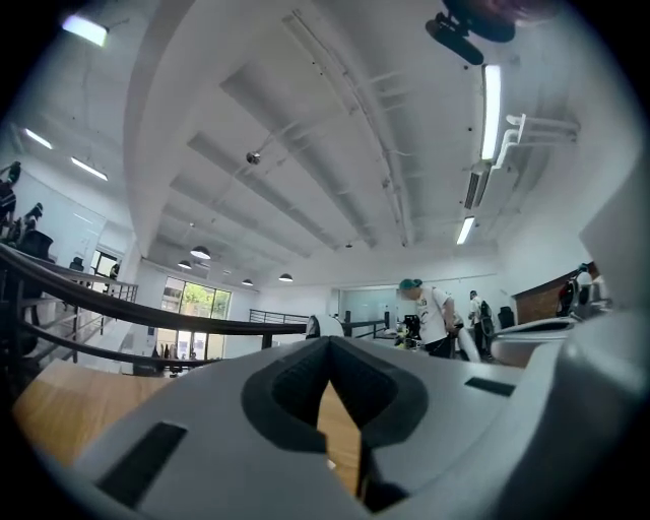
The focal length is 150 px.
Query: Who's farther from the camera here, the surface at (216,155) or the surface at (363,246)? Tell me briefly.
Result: The surface at (363,246), it's more distant.
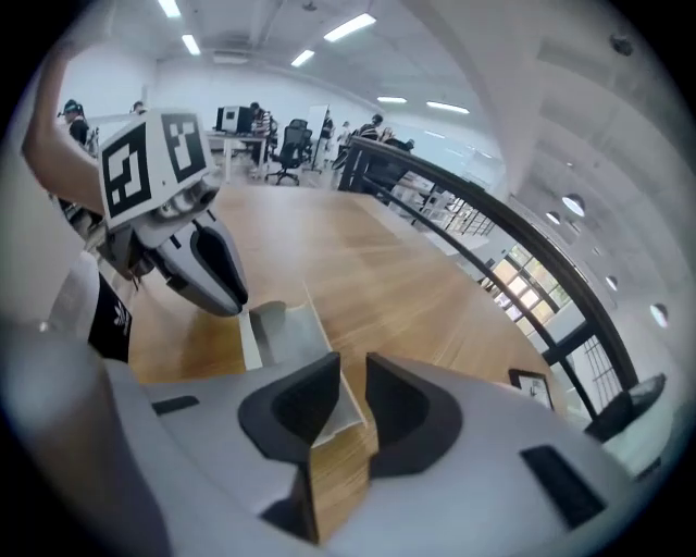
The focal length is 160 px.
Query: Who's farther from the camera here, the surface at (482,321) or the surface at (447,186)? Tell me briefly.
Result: The surface at (447,186), it's more distant.
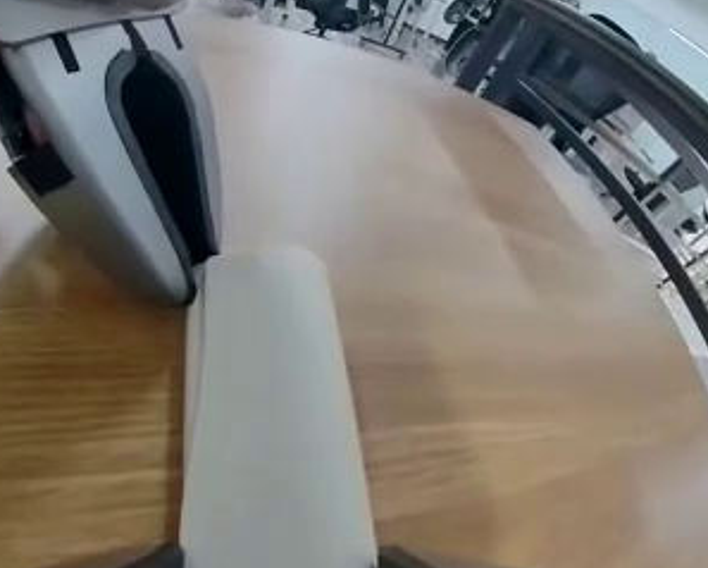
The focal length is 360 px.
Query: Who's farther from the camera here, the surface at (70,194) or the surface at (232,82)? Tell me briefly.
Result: The surface at (232,82), it's more distant.
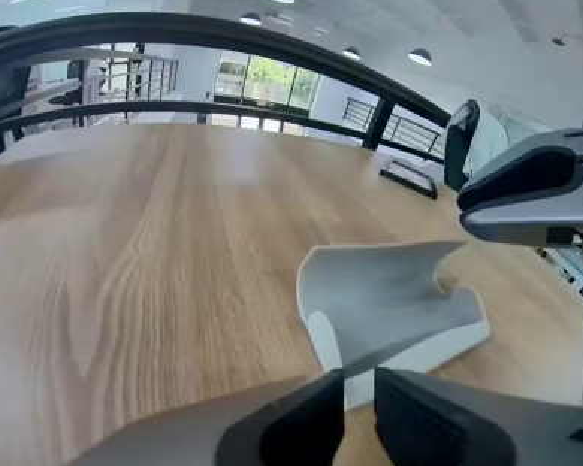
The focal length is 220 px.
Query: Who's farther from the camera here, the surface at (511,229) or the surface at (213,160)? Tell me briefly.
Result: The surface at (213,160), it's more distant.
